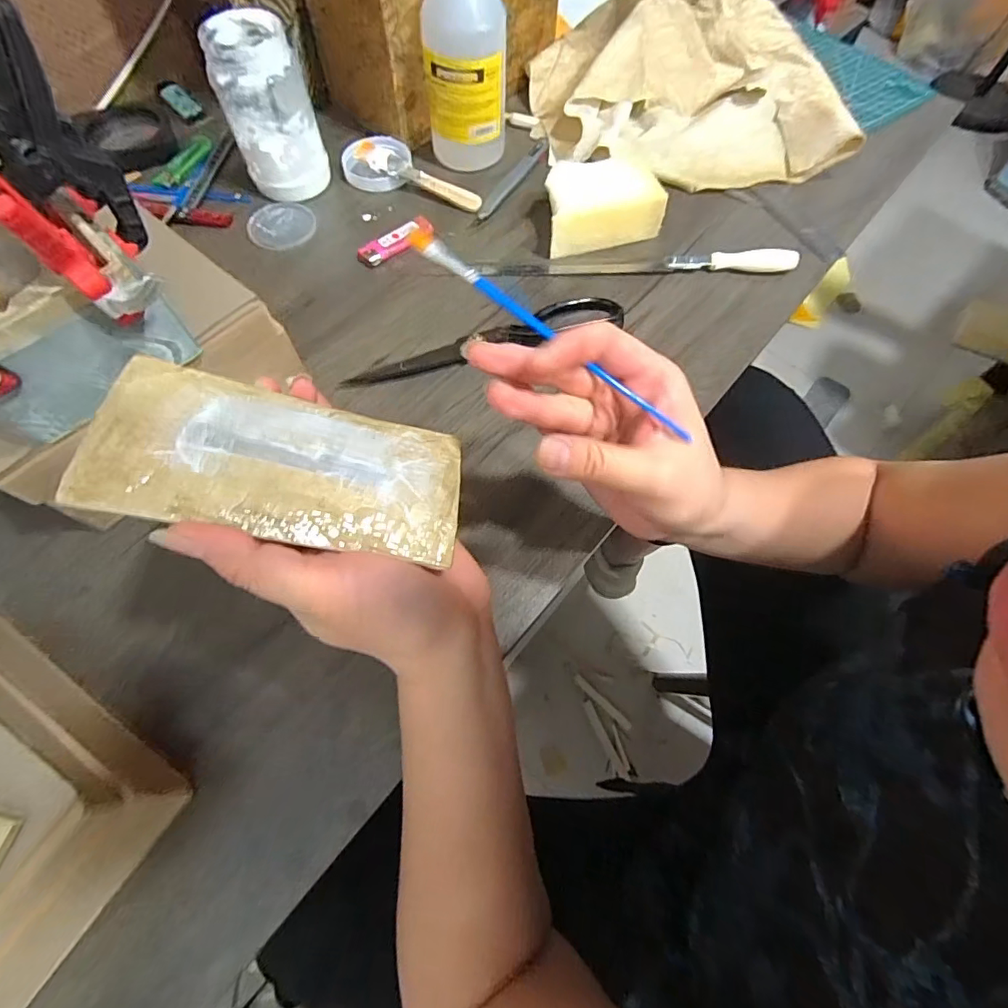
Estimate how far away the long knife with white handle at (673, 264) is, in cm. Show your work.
Opposite edges: (481, 266), (798, 262)
Actual size ≈ 29.9 cm
Size in pixels = √((798 - 481)² + (266 - 262)²) = 317 px
Focal length ≈ 500 px
Depth = focal length × actual size / size in pixels = 500 × 29.9 / 317 = 47.2 cm
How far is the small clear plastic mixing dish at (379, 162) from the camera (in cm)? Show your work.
Opposite edges: (340, 163), (412, 163)
Actual size ≈ 7.5 cm
Size in pixels = 412 - 340 = 72 px
Depth = focal length × actual size / size in pixels = 500 × 7.5 / 72 = 52.1 cm
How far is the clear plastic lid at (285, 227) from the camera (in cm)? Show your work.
Opposite edges: (246, 227), (317, 227)
Actual size ≈ 7.0 cm
Size in pixels = 317 - 246 = 71 px
Depth = focal length × actual size / size in pixels = 500 × 7.0 / 71 = 49.3 cm
